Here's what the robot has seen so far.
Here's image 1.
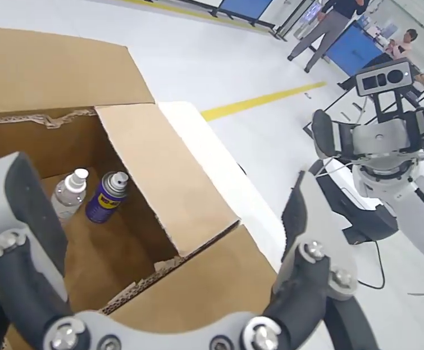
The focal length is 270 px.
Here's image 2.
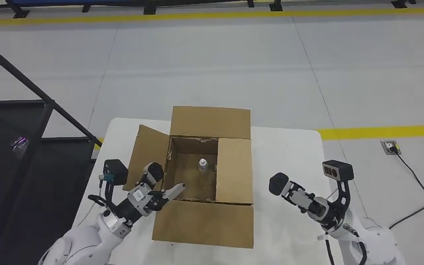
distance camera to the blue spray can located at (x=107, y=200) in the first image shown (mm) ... 368
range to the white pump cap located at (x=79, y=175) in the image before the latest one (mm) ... 300
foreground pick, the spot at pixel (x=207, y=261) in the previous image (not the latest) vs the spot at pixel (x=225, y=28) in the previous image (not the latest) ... spot at pixel (x=207, y=261) in the previous image (not the latest)
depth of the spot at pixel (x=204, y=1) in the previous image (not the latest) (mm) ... 3414
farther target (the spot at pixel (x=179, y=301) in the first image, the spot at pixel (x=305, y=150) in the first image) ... spot at pixel (x=305, y=150) in the first image
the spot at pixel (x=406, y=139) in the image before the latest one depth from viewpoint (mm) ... 335
